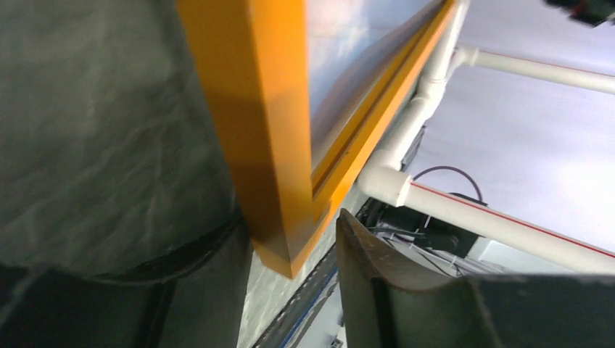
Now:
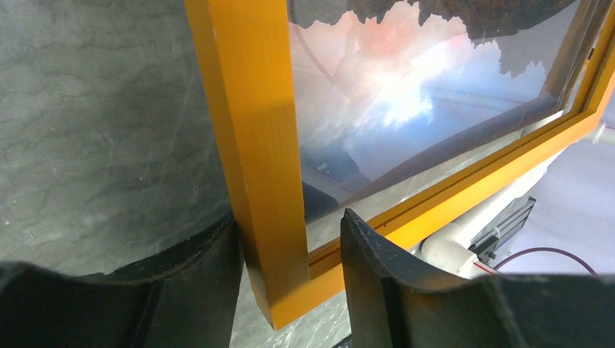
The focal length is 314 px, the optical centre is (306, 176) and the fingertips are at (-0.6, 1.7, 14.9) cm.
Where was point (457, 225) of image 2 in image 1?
[386, 151]
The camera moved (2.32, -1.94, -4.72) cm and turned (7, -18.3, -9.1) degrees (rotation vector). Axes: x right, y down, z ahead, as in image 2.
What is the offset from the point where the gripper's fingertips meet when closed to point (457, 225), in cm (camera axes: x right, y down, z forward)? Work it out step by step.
In image 1: (386, 151)
Lens distortion: small
With the camera's turn undone = (386, 151) rotated by (-7, 18.3, 9.1) degrees = (507, 213)
Shift in x = 507 - 457 = 50 px
Pixels from centre = 507 - 306 = 201 px
Depth = (focal length · move right - pixels from centre · move ahead) / shift = (314 · 2.32 - 201 · (-4.72)) / 50 = (728.48 - (-948.72)) / 50 = 1677.2 / 50 = 33.5 cm
Right of the camera = (x - centre x) · depth / focal length = (457 - 306) · 33.5 / 314 = 16.1 cm
Down from the camera = (y - centre y) · depth / focal length = (225 - 176) · 33.5 / 314 = 5.2 cm
Offset = (right, down, depth) - fingertips = (16.1, 5.2, 33.5) - (-0.6, 1.7, 14.9) = (16.7, 3.5, 18.6) cm
If I closed now, would that point be between the fingertips? no
